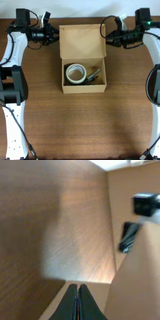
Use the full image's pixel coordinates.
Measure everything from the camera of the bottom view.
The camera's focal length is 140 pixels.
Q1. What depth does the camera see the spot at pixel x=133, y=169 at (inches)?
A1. 33.1 inches

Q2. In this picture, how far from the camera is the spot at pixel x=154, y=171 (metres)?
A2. 0.804 metres

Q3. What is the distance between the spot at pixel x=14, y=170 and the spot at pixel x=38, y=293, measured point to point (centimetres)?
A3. 18.7 centimetres

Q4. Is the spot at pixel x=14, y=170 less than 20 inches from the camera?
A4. yes

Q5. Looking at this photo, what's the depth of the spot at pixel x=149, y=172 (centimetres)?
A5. 81.3 centimetres

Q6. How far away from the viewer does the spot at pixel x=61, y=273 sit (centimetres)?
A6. 30.2 centimetres

